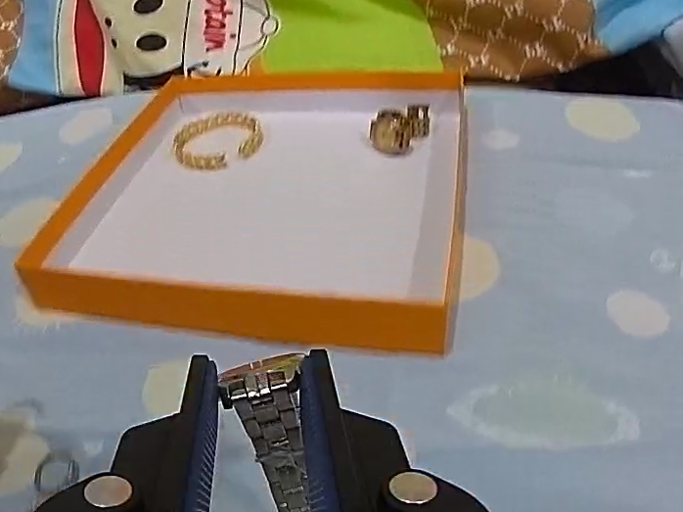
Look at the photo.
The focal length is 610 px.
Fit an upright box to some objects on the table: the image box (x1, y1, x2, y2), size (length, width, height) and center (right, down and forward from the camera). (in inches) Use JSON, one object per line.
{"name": "orange box lid", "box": [15, 72, 467, 353], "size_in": [8.6, 7.4, 1.2], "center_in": [-1.8, -1.4, 12.6]}

